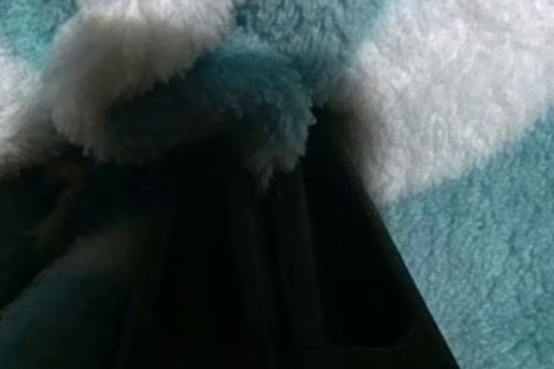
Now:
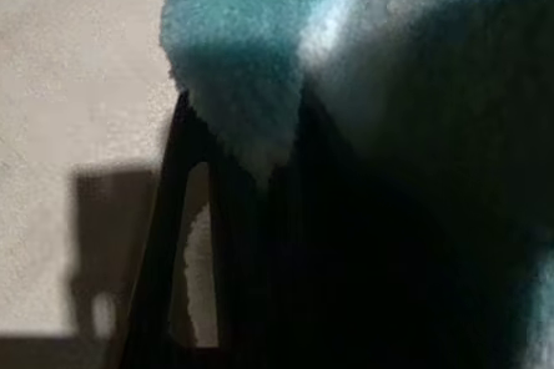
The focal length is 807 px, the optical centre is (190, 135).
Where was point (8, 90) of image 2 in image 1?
out of view
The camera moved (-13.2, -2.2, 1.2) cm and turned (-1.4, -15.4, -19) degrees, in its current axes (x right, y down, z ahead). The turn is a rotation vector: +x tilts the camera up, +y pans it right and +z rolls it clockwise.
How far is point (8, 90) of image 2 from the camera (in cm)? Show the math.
Match in image 1: out of view, so can't triangulate
Depth ≈ 16.9 cm
